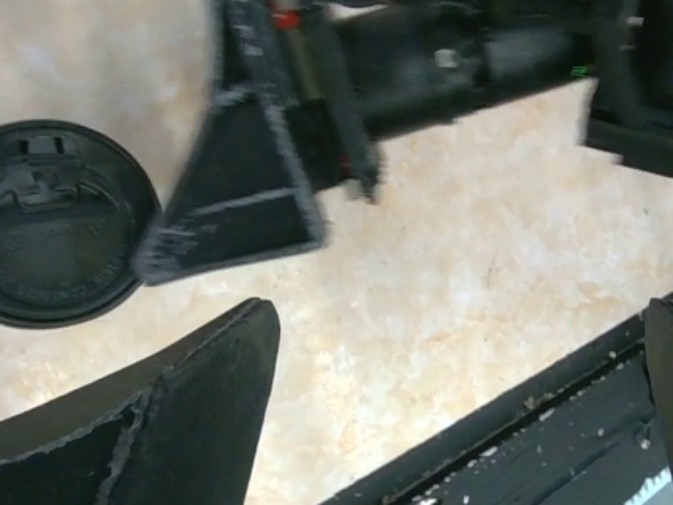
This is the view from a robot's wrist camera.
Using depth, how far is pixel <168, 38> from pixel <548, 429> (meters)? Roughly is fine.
0.41 m
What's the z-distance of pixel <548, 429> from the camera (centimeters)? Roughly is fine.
55 cm
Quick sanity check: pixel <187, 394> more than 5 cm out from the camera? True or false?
true
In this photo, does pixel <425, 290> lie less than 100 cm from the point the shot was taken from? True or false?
true
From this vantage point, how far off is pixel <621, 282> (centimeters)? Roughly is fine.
59 cm
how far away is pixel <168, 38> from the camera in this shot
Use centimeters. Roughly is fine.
43 cm
